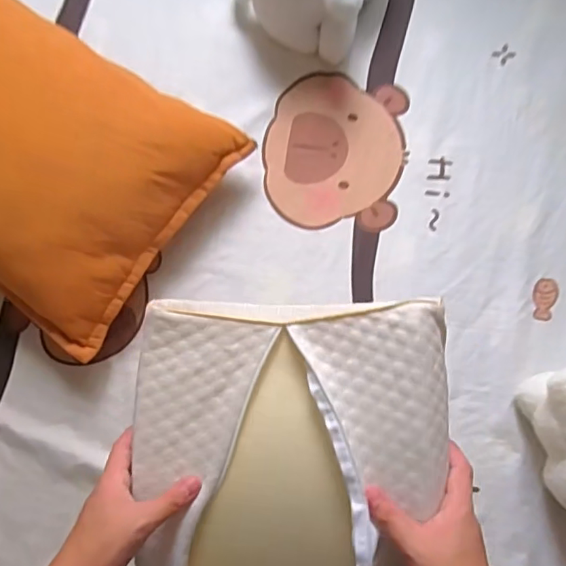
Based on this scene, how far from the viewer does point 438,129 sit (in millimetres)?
735

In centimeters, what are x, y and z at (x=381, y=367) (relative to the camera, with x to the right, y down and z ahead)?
(8.5, 7.3, 44.5)

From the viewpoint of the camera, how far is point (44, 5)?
2.546ft

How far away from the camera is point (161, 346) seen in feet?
1.60

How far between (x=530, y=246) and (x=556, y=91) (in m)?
0.22

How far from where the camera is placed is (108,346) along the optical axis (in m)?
0.66

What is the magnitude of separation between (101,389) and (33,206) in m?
0.23

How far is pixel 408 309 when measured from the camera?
0.45 meters

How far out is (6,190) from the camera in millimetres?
607

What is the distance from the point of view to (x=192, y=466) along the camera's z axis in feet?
1.52

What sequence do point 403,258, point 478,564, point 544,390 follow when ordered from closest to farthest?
point 478,564
point 544,390
point 403,258

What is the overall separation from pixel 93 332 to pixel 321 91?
438 millimetres

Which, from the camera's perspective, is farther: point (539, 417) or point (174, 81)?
point (174, 81)

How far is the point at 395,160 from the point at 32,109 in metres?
0.45

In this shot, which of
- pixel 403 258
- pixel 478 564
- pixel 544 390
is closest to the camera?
pixel 478 564

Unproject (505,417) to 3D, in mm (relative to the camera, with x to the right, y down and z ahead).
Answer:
(277, 168, 641)

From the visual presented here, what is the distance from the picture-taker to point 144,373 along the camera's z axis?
48.8 cm

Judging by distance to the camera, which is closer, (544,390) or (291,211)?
(544,390)

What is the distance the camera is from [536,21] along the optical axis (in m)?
0.76

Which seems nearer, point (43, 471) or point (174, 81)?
point (43, 471)

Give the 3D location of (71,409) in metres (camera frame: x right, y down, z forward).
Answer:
(-0.259, 0.157, 0.649)

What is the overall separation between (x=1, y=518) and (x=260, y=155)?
0.55m

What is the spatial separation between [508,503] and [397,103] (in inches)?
21.20
